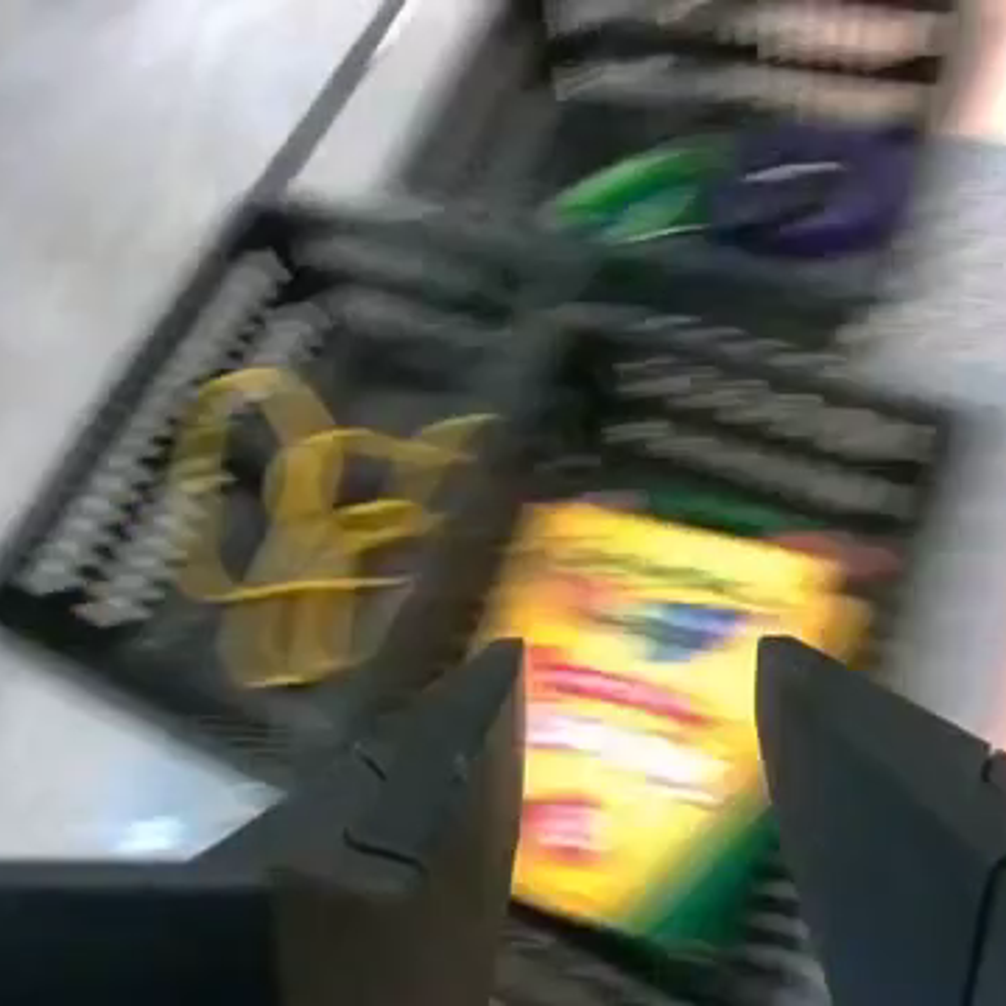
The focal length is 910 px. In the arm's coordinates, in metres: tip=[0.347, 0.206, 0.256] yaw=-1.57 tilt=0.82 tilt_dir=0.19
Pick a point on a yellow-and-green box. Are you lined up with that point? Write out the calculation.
Yellow-and-green box: pixel (646, 686)
Spot straight below the gripper: (704, 797)
Gap right in the picture ≈ -0.012 m
Gap up in the picture ≈ 0.026 m
Picture right, in the arm's axes = (cos(yaw), sin(yaw)) = (cos(-1.57), sin(-1.57)) = (0.001, -1.000)
Picture up, in the arm's axes = (-sin(yaw), cos(yaw)) = (1.000, 0.001)
Move = gap right * picture right + gap up * picture up = -0.012 * (0.001, -1.000) + 0.026 * (1.000, 0.001) = (0.026, 0.012) m
Goal = tip + move = (0.347, 0.206) + (0.026, 0.012) = (0.373, 0.218) m
Distance to move = sqrt(0.026^2 + 0.012^2) = 0.029 m
Lined up (within 0.02 m)? 0.029 >= 0.02, so no
